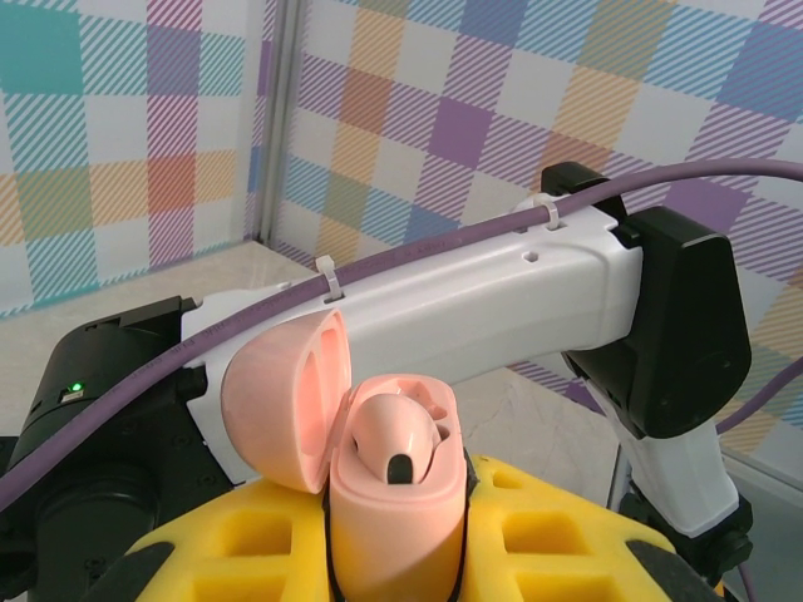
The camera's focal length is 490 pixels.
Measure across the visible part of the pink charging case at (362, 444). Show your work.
Real size ≈ 4.4 cm
Edges: (274, 326), (457, 573)
Size in the image = √((457 - 274)² + (573 - 326)²) = 307 px
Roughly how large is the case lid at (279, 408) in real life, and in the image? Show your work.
Real size ≈ 2.6 cm
Edges: (261, 474), (305, 315)
Size in the image = √((305 - 261)² + (474 - 315)²) = 165 px
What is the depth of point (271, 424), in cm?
6.4
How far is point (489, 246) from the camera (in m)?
0.199
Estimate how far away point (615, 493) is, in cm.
58.4
